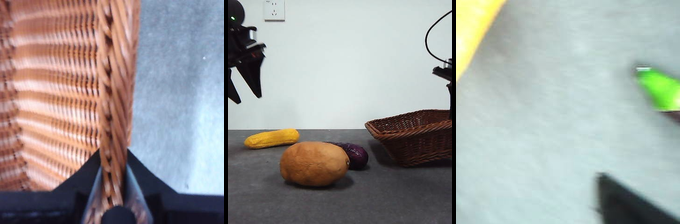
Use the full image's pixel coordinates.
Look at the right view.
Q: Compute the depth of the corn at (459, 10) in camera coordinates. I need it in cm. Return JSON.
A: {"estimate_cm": 20.6}
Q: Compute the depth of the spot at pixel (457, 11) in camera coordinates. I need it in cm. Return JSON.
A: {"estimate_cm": 20.5}
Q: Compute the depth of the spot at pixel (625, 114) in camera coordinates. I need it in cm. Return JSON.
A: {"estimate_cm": 27.8}
